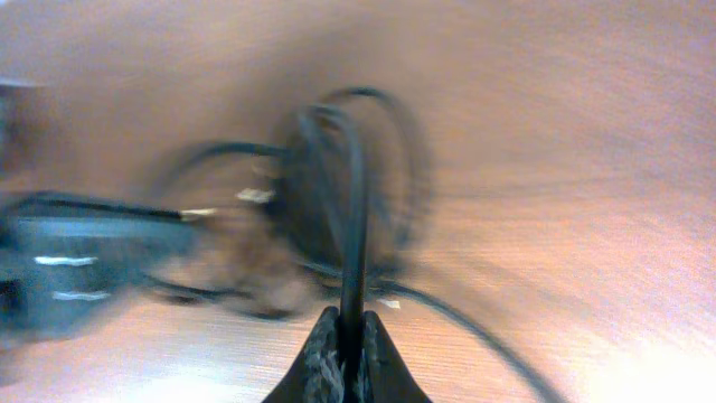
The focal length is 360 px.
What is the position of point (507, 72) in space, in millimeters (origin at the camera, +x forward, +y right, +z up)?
(236, 100, 84)

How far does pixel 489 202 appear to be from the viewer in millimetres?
223

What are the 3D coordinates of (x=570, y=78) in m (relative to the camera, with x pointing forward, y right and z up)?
(0.220, 0.131, 0.074)

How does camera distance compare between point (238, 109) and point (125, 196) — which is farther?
point (125, 196)

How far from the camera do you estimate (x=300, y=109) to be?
0.298 metres

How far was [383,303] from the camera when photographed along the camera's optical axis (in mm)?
236

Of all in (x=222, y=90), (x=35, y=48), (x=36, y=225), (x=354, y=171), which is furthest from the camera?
(x=35, y=48)

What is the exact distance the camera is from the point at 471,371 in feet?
0.677

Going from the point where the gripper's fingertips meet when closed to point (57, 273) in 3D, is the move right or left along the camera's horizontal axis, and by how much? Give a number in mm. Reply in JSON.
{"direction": "left", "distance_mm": 143}

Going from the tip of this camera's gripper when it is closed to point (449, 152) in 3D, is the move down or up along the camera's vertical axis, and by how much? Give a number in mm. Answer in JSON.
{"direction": "up", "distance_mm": 66}

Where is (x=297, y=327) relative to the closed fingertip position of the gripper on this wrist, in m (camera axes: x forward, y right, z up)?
(0.161, -0.041, -0.055)

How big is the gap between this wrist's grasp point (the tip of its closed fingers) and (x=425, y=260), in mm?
143

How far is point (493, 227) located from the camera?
21.9cm

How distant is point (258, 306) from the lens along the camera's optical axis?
0.893 feet

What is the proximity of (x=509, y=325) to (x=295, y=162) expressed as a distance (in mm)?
187

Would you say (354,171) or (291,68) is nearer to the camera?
(354,171)

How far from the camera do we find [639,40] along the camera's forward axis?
20.9 centimetres

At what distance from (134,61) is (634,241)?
1.614ft

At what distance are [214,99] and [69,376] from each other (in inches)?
11.57

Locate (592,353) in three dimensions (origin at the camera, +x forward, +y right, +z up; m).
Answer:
(0.186, 0.123, -0.079)

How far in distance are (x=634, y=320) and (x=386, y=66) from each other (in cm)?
22.1

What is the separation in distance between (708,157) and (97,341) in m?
0.471

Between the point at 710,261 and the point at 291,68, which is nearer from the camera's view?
the point at 710,261

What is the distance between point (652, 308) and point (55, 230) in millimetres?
292

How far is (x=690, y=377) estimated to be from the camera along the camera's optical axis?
0.169m

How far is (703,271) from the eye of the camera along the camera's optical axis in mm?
176

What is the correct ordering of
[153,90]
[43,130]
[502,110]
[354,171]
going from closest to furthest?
[502,110], [354,171], [153,90], [43,130]
